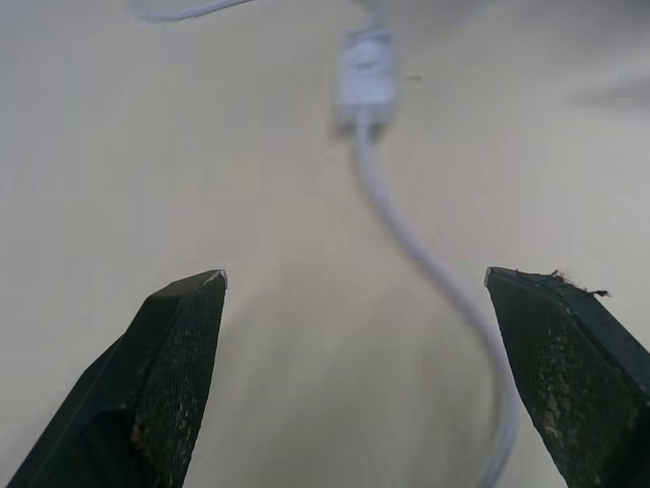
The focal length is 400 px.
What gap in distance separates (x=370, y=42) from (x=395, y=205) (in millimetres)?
124

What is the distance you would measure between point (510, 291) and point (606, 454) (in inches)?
1.43

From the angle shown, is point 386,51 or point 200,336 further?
point 386,51

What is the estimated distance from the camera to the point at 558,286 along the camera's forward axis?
78mm

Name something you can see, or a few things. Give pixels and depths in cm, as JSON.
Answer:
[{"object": "switch", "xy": [366, 79], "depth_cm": 21.9}]

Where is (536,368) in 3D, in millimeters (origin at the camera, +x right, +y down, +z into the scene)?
(42, 24, 79)

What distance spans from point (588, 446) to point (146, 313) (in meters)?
0.08

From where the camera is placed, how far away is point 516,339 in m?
0.09

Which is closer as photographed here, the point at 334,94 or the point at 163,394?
the point at 163,394

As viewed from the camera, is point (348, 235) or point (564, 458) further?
point (348, 235)

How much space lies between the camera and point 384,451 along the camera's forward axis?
0.381 ft

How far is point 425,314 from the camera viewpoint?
0.14 m

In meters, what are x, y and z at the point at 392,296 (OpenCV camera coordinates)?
(0.025, 0.019, 0.150)

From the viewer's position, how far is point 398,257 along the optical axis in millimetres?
159

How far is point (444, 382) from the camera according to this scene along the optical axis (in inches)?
5.17

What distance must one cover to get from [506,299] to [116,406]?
0.08 metres

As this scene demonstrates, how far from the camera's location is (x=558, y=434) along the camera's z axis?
73 millimetres

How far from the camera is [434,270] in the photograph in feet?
0.51
